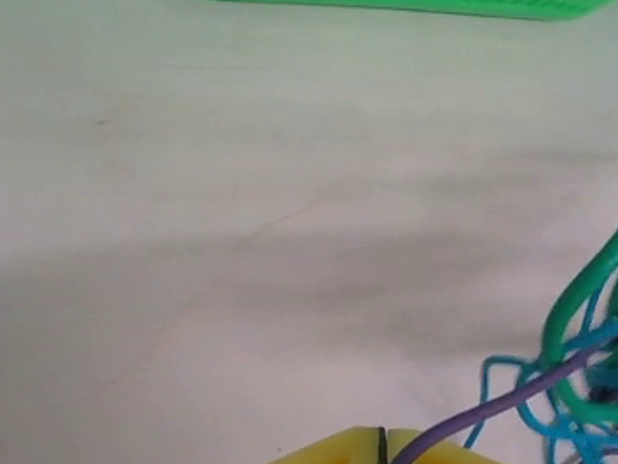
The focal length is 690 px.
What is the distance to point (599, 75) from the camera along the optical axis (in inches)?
10.31

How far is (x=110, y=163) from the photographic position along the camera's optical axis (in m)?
0.164

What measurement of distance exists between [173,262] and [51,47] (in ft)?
0.197

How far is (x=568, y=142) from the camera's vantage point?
0.779ft

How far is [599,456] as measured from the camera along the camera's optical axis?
0.614 ft

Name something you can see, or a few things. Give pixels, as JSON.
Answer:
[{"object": "purple strand", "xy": [486, 414]}]

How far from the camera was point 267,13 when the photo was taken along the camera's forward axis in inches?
7.93

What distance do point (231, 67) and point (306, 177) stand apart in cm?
3.7

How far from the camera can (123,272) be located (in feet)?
0.509

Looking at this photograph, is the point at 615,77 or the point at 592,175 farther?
the point at 615,77

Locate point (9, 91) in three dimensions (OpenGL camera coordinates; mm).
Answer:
(-67, 32, -160)

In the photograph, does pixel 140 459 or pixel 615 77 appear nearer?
pixel 140 459

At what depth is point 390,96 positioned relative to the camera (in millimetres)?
209

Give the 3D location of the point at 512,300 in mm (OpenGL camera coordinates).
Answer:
(60, -20, -198)

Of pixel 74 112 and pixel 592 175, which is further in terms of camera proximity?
pixel 592 175

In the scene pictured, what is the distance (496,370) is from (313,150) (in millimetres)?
79

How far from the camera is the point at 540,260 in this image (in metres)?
0.209

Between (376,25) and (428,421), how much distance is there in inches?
4.87
